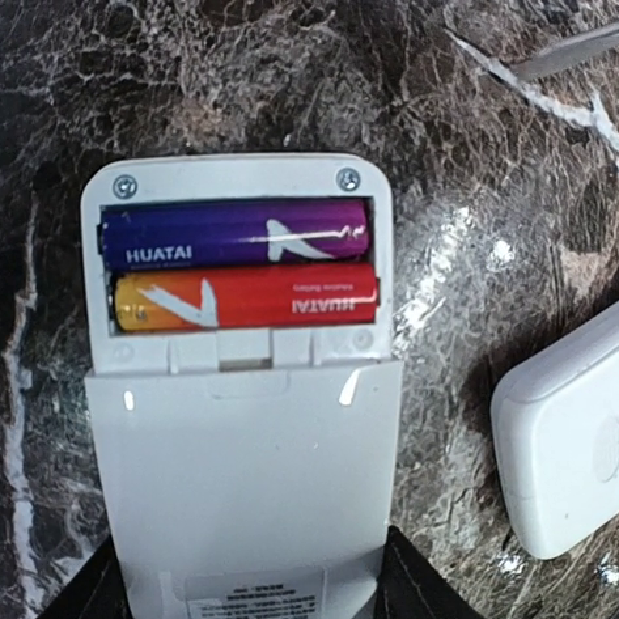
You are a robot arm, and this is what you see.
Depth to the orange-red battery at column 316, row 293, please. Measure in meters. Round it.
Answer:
0.07m
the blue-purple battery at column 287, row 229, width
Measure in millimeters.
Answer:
10mm
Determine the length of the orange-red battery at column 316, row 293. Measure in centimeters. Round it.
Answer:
4cm
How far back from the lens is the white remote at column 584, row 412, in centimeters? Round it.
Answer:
8cm
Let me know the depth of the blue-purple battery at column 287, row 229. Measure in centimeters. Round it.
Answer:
7cm
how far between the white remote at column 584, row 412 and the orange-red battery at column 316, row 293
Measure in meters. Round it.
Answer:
0.07m
